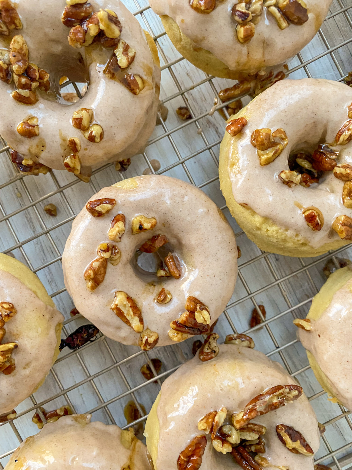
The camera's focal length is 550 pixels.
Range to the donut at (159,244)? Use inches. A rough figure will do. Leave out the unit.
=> 10
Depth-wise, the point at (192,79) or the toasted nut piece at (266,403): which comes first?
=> toasted nut piece at (266,403)
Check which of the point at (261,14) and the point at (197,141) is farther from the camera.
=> point at (197,141)
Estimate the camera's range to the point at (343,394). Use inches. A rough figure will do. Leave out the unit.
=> 10
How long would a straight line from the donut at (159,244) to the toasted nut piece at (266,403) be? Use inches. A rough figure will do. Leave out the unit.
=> 3
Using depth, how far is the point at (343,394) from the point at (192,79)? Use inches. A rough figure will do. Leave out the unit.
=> 7
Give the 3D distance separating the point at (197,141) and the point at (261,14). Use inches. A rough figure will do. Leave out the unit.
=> 3
